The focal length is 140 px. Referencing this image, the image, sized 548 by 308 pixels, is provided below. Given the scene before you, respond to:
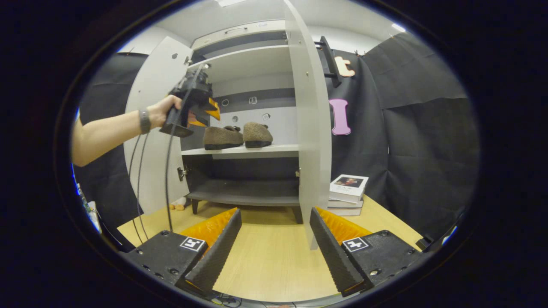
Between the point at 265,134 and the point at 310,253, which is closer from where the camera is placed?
the point at 310,253

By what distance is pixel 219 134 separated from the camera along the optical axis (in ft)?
1.38

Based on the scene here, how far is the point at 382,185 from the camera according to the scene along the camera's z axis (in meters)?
0.83

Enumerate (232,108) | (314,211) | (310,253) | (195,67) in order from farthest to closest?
(232,108)
(195,67)
(310,253)
(314,211)

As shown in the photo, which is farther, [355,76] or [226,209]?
[355,76]

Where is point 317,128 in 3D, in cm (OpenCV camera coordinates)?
(5.2, -4.0, 15.9)

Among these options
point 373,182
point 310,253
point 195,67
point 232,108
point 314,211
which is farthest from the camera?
point 373,182

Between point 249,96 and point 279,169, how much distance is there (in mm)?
467

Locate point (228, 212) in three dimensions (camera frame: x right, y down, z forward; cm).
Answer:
(-5.1, 6.9, 13.2)

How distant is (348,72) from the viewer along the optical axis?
2.493 feet

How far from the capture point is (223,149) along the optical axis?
0.43 metres

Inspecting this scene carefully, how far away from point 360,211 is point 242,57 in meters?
0.90

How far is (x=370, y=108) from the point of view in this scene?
776 mm

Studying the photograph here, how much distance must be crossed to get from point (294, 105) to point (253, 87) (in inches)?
9.85

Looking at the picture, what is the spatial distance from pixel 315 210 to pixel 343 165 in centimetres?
87.2

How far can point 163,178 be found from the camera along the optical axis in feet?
1.19

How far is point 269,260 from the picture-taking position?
276 millimetres

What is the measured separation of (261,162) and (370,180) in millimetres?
835

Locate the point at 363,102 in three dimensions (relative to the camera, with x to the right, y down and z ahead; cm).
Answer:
(65.8, -46.8, 78.3)

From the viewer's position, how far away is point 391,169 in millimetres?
752

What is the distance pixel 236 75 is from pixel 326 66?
2.401ft

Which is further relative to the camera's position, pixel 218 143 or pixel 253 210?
pixel 253 210

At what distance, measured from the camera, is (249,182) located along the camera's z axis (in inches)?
25.37
